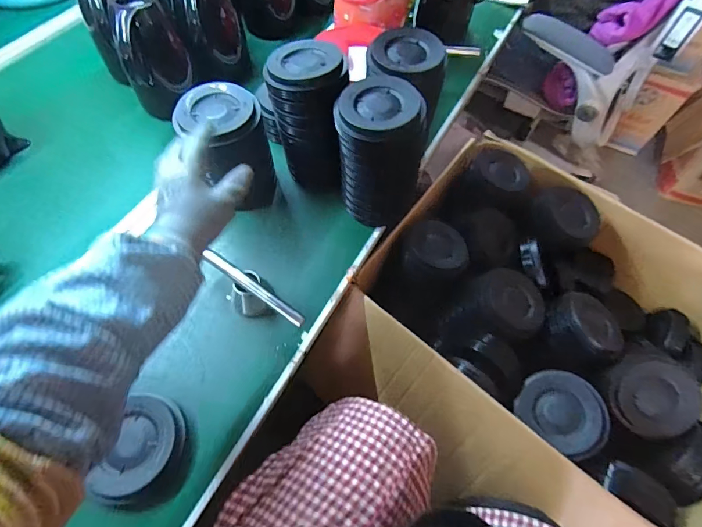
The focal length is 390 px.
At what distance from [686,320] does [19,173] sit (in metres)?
1.27

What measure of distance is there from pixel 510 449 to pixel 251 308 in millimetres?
420

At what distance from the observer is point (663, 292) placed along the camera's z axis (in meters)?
0.80

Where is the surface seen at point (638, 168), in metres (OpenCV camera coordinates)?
(1.318, -0.435, 1.768)

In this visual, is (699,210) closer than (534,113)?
No

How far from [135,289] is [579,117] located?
1242 mm

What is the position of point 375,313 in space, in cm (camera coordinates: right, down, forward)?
(3.9, 8.1, 62.0)

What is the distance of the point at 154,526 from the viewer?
448 mm

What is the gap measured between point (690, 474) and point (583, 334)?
22.6 centimetres

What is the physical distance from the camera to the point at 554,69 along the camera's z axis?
3.786ft

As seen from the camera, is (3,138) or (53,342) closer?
(53,342)

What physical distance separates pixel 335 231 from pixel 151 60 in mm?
443

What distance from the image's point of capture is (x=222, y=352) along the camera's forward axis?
55.2 cm

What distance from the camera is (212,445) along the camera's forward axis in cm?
48.7

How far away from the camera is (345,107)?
0.52 m

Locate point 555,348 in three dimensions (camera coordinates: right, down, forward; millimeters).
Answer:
(332, 137, 626)

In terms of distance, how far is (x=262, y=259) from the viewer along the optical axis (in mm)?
609

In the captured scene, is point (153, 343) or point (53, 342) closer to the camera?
point (53, 342)

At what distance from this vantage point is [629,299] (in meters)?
0.81

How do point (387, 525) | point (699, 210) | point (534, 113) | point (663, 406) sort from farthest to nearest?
point (699, 210) > point (534, 113) > point (663, 406) > point (387, 525)

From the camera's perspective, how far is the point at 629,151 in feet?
5.80

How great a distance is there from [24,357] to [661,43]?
1315 millimetres

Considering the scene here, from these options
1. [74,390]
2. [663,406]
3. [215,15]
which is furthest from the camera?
[215,15]
